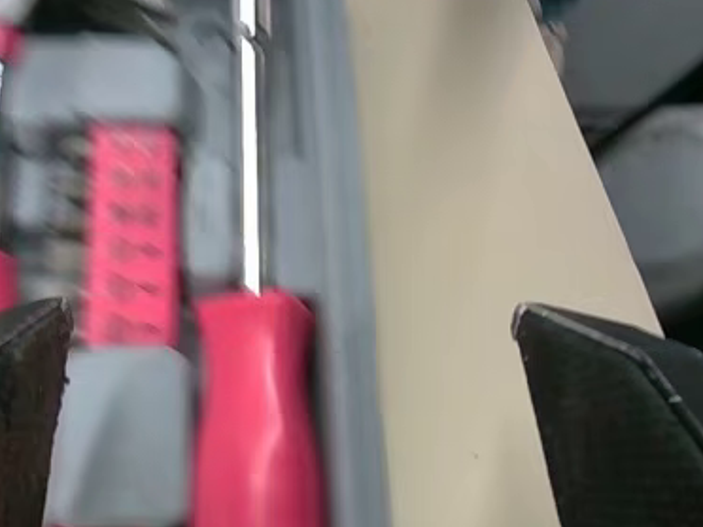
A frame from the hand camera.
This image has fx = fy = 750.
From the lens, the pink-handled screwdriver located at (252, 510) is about 11.3 centimetres away.
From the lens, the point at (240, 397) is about 12.4 centimetres away.
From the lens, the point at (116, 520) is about 11.5 centimetres away.
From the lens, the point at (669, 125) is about 31.9 centimetres away.
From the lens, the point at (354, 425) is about 12.9 centimetres away.
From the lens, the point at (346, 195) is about 15.6 centimetres away.
